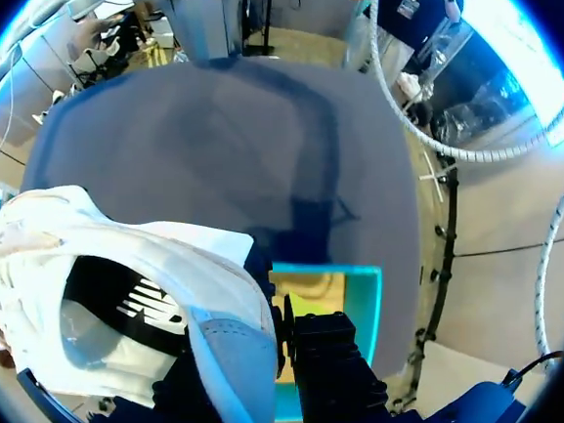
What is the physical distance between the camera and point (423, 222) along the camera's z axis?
53.87 inches

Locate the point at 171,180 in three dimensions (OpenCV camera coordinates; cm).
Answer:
(-26.3, -7.6, 44.1)

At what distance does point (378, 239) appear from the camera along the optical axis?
0.464m

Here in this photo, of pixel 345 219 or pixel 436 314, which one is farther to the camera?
pixel 436 314

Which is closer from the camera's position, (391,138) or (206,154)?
(206,154)

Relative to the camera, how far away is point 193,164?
45.5cm

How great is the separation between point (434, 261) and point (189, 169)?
177.0 centimetres

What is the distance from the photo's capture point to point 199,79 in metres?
0.516

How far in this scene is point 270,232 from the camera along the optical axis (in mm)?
441

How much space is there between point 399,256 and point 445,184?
5.416 feet

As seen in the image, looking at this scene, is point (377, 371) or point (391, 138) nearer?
point (377, 371)

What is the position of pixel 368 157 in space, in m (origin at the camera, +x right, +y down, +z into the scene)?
(0.233, -0.145, 0.512)

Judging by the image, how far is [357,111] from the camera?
1.792ft

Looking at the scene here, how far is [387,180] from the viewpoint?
1.656 feet

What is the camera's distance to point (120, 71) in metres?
1.391

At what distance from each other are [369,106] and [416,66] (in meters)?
2.092

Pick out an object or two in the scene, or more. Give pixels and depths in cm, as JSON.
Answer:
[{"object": "box", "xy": [362, 308], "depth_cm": 33.8}]

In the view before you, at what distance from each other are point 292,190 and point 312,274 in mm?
189
